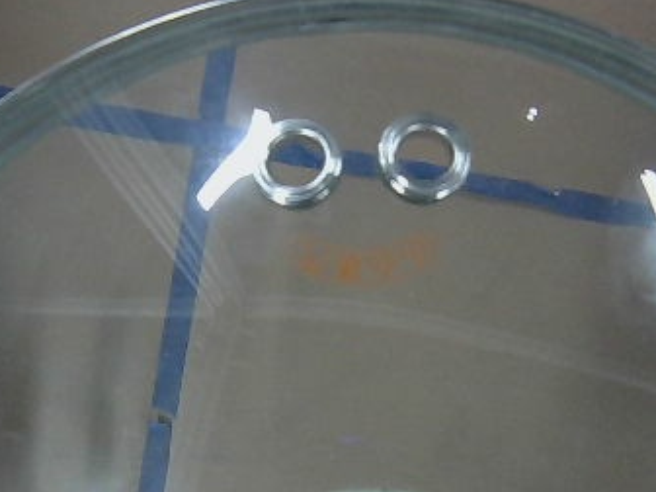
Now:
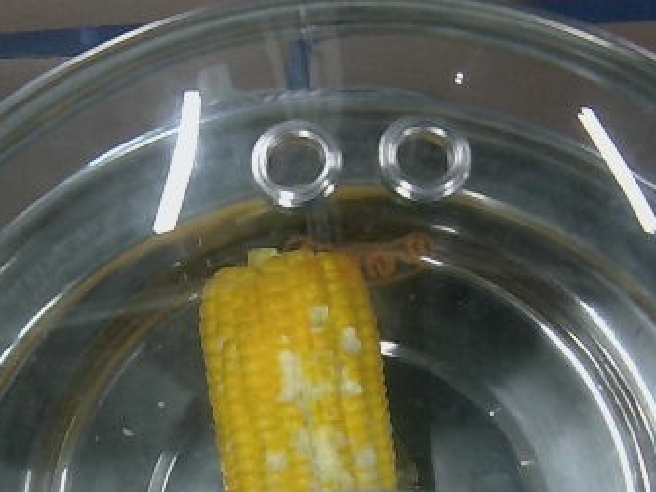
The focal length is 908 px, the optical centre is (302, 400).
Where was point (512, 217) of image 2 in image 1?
out of view
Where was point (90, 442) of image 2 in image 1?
out of view
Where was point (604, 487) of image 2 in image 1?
out of view
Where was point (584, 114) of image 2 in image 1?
out of view
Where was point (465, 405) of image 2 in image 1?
out of view
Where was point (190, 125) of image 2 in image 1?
out of view
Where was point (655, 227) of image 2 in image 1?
out of view
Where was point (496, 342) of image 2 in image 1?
out of view
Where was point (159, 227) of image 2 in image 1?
out of view
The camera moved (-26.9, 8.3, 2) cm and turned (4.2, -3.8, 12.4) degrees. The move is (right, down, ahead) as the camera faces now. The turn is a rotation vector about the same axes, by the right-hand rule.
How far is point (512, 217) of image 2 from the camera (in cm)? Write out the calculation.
Match in image 1: out of view, so can't triangulate
Depth by eye ≈ 21.5 cm
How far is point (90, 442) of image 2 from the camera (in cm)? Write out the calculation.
Match in image 1: out of view, so can't triangulate
Depth by eye ≈ 28.0 cm
